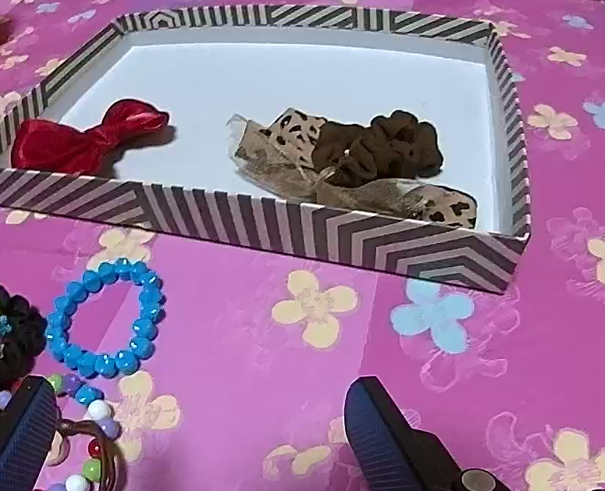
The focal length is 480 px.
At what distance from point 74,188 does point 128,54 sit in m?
0.23

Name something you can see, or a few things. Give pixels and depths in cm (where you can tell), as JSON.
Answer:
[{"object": "blue bead bracelet", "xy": [105, 319]}, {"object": "brown scrunchie", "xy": [386, 147], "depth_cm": 22.5}, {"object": "leopard ribbon", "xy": [290, 144], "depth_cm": 24.6}, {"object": "red bow", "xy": [87, 137], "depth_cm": 27.7}, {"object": "striped box", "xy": [266, 212], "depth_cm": 20.8}, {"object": "brown cord bracelet", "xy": [116, 482]}]

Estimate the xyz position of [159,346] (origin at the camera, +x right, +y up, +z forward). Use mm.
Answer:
(-61, -44, 200)

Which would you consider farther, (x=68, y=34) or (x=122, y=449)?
(x=68, y=34)

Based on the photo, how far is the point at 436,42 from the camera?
34.3cm

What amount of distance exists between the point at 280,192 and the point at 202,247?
5.0 cm

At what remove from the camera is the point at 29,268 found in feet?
0.78

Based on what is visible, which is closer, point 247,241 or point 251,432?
point 251,432

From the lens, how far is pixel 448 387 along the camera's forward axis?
181 mm

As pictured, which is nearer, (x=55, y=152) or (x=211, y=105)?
(x=55, y=152)

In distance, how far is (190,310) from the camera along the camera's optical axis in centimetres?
21.2

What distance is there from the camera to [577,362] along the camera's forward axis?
7.19 inches

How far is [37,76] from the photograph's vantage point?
0.41m

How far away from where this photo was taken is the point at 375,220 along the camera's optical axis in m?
0.19

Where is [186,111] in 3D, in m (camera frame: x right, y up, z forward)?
(-0.079, 0.095, 0.324)

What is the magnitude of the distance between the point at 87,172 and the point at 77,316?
96 mm

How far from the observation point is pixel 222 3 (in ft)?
1.59

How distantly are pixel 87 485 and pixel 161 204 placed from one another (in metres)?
0.13
